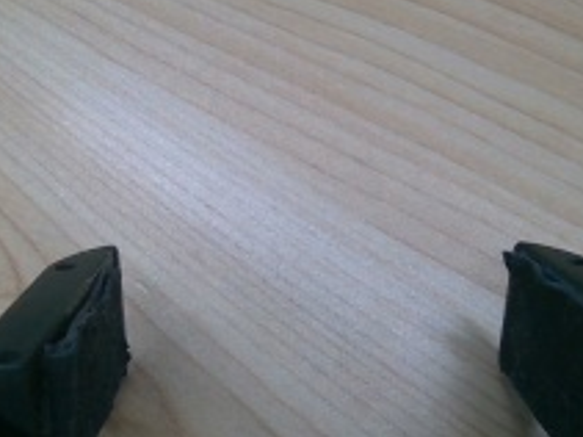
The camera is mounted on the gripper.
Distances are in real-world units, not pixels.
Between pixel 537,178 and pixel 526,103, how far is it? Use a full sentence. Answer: The real-world distance between pixel 526,103 and pixel 537,178 is approximately 2.1 cm.
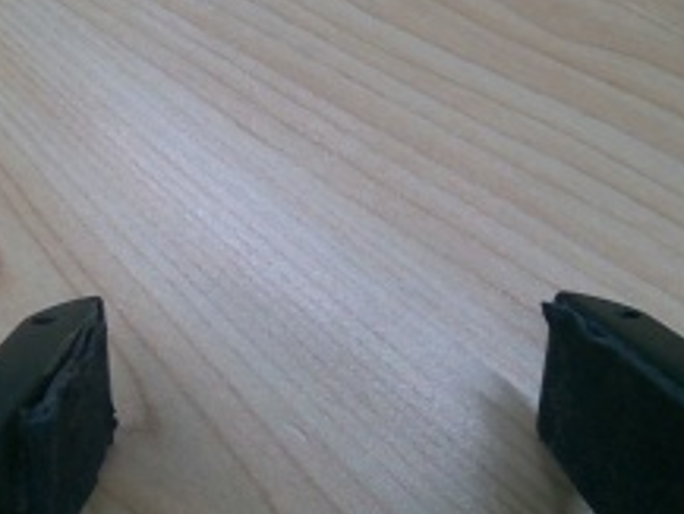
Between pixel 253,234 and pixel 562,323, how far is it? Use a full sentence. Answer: The real-world distance between pixel 562,323 and pixel 253,234 is approximately 5.6 cm.
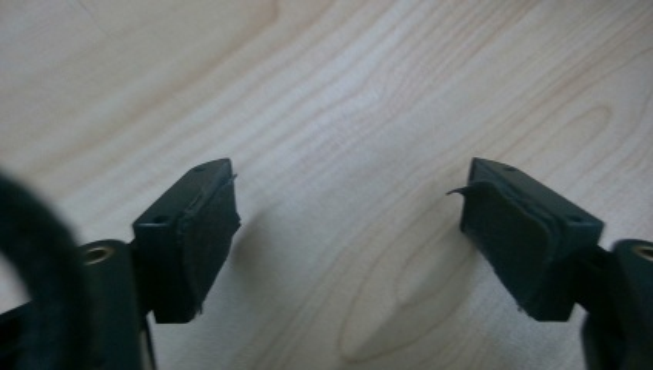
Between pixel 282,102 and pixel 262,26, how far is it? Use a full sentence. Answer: The real-world distance between pixel 262,26 and pixel 282,102 is approximately 4.0 cm.
